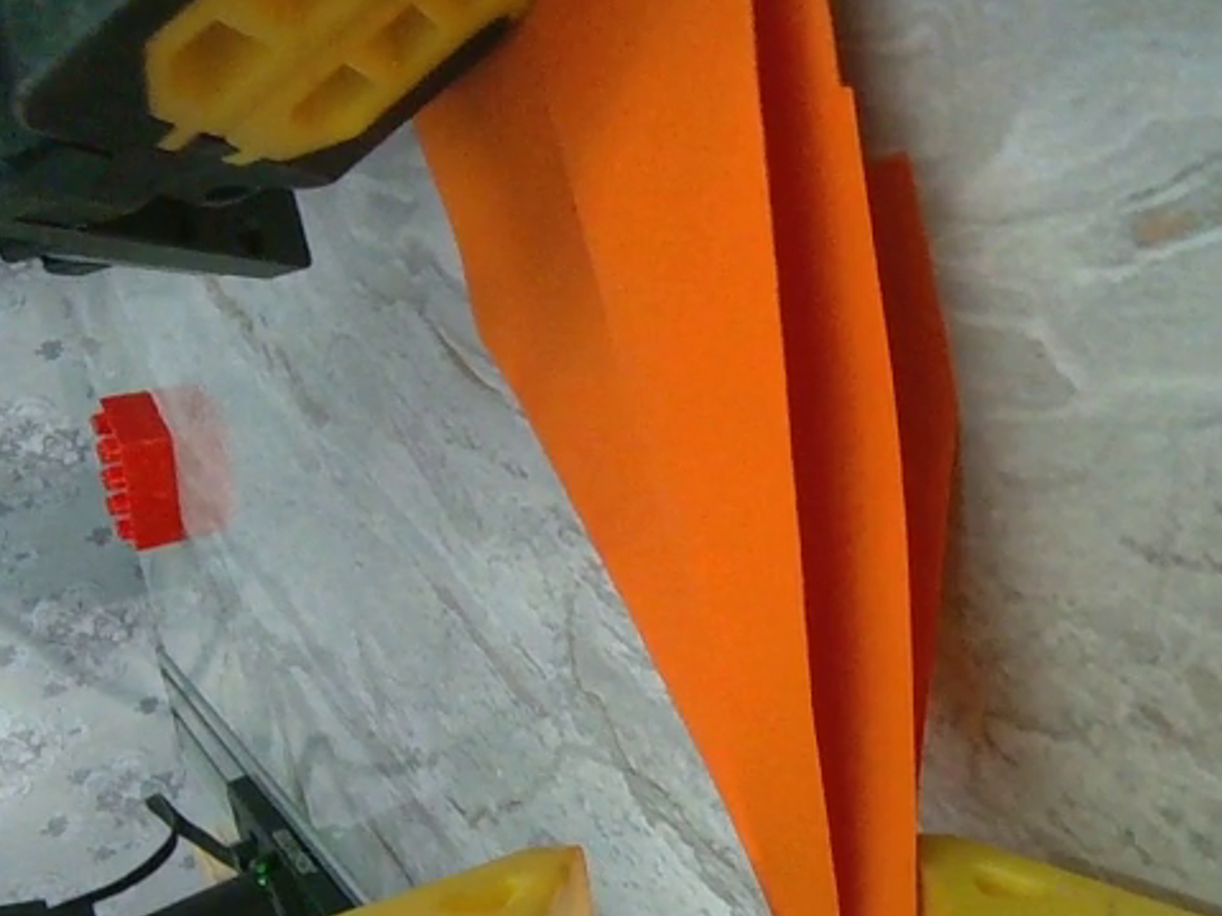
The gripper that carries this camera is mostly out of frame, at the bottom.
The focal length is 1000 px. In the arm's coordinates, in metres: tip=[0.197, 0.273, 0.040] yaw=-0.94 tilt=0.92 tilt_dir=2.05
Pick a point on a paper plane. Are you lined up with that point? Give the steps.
Paper plane: at (682, 332)
Spot straight below the gripper: (801, 858)
Error right in the picture ≈ -0.027 m
Error up in the picture ≈ 0.048 m
Picture right, in the arm's axes = (cos(yaw), sin(yaw)) = (cos(-0.94), sin(-0.94)) = (0.590, -0.808)
Picture up, in the arm's axes = (-sin(yaw), cos(yaw)) = (0.808, 0.590)
Move = error right × picture right + error up × picture up = -0.027 × (0.590, -0.808) + 0.048 × (0.808, 0.590) = (0.023, 0.050) m
New position = tip + move = (0.197, 0.273) + (0.023, 0.050) = (0.220, 0.323) m
Distance to move = √(0.023² + 0.050²) = 0.055 m
Lined up (within 0.02 m)? 0.055 ≥ 0.02, so no
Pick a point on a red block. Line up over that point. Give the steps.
Red block: at (146, 468)
Spot straight below the gripper: (801, 858)
Error right in the picture ≈ -0.406 m
Error up in the picture ≈ -0.044 m (measured in the arm's xy plane; from this camera angle, the point appears above the landing spot)
Picture right, in the arm's axes = (cos(yaw), sin(yaw)) = (cos(-0.94), sin(-0.94)) = (0.590, -0.808)
Picture up, in the arm's axes = (-sin(yaw), cos(yaw)) = (0.808, 0.590)
Move = error right × picture right + error up × picture up = -0.406 × (0.590, -0.808) + (-0.044) × (0.808, 0.590) = (-0.275, 0.302) m
New position = tip + move = (0.197, 0.273) + (-0.275, 0.302) = (-0.078, 0.575) m
Distance to move = √((-0.275)² + 0.302²) = 0.408 m
Lined up before the move (within 0.02 m)? 0.408 ≥ 0.02, so no
